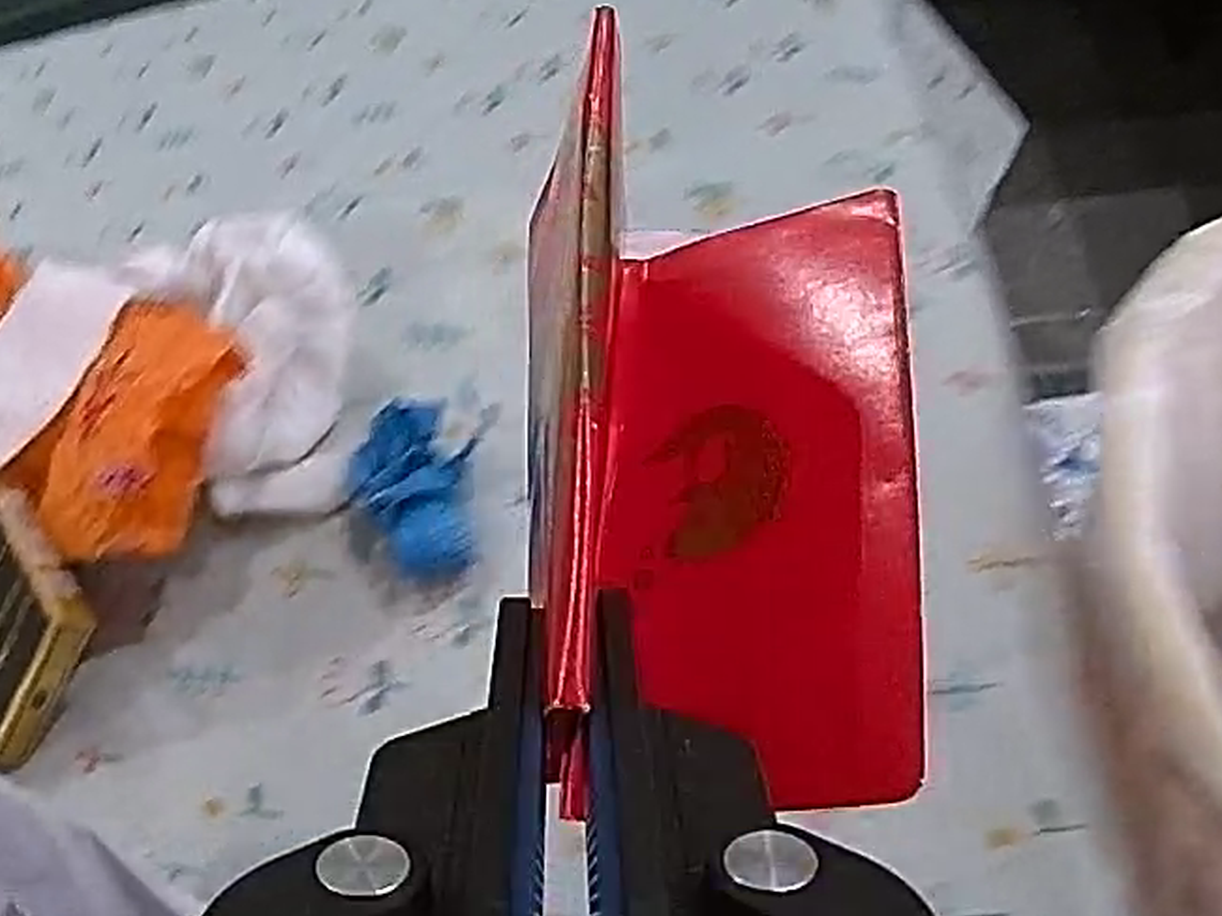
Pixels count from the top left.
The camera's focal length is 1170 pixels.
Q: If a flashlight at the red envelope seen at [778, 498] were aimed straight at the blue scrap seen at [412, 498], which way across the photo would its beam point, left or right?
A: left
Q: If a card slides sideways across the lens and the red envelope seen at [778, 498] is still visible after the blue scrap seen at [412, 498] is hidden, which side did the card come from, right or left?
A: left
